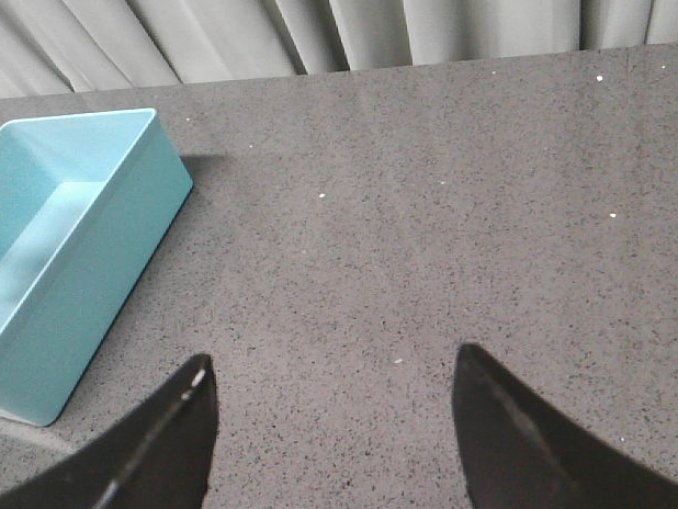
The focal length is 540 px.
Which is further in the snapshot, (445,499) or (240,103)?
(240,103)

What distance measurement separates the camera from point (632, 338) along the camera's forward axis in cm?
37.8

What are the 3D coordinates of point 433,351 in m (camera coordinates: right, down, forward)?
(0.072, 0.074, 0.414)

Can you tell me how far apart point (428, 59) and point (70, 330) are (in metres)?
0.49

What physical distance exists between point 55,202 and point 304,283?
15.30 inches

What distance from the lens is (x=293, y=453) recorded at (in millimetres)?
396

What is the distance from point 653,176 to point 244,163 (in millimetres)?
414

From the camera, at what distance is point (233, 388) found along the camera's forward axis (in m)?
0.45

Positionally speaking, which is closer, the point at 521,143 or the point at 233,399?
the point at 233,399

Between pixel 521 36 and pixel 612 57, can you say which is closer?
pixel 612 57

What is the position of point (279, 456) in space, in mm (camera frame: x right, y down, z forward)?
(-44, 147, 398)

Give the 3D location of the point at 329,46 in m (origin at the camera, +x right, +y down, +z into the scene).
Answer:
(-0.012, -0.271, 0.701)

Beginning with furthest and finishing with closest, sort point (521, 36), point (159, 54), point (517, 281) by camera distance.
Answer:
1. point (159, 54)
2. point (521, 36)
3. point (517, 281)

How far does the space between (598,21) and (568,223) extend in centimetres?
25.9

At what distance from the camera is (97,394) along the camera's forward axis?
482 millimetres

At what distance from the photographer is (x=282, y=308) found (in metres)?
0.48

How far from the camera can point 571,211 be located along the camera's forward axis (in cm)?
45.7

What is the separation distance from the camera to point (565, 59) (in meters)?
0.58

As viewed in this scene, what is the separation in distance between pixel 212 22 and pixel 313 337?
459 millimetres

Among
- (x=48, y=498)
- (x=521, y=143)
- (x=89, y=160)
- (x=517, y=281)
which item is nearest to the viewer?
(x=48, y=498)

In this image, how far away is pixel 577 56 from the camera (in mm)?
576

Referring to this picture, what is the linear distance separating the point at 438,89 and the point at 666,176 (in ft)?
0.84

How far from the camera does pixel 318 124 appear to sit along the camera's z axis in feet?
2.08
